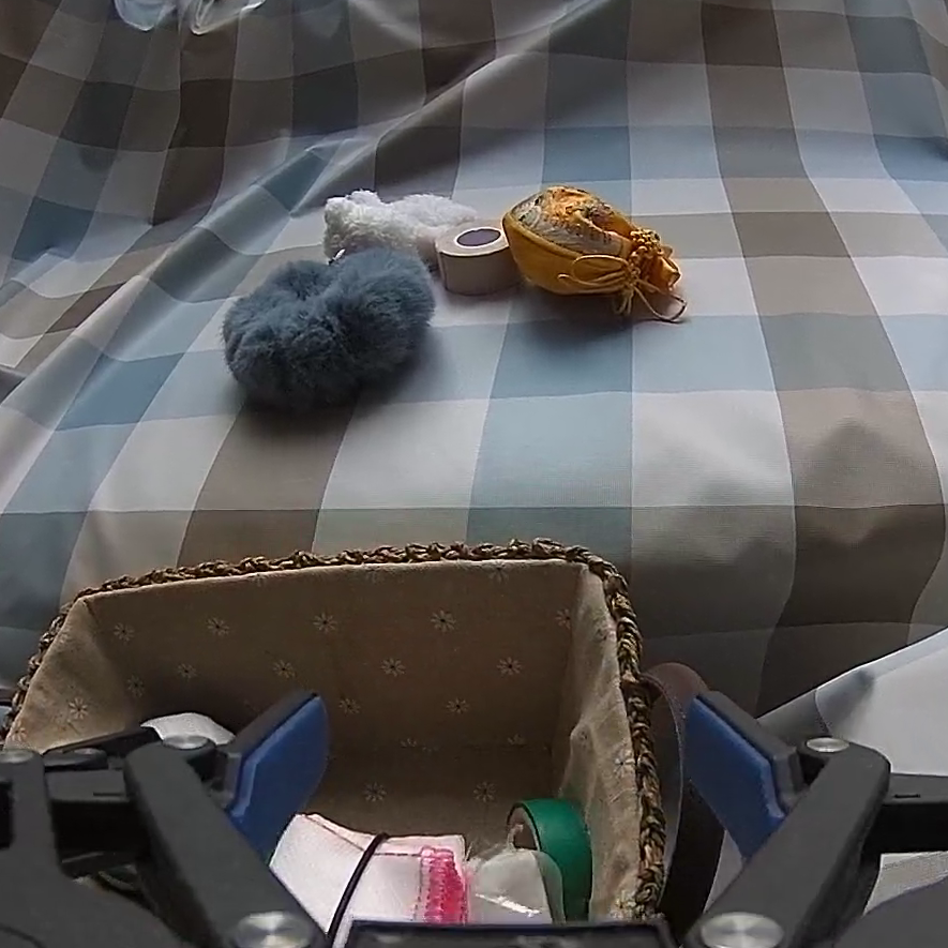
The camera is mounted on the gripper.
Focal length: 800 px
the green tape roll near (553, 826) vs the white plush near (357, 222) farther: the white plush
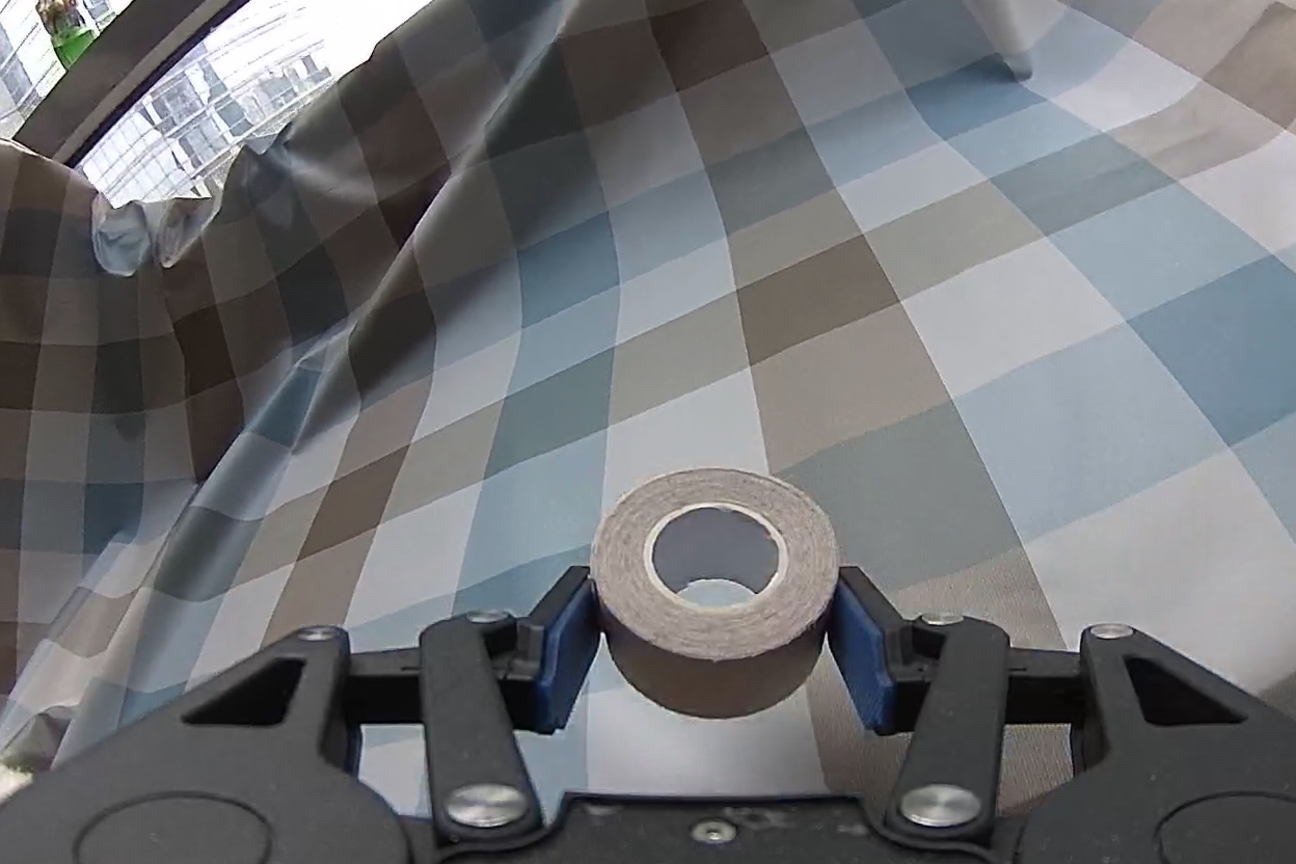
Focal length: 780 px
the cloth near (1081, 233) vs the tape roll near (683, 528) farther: the cloth
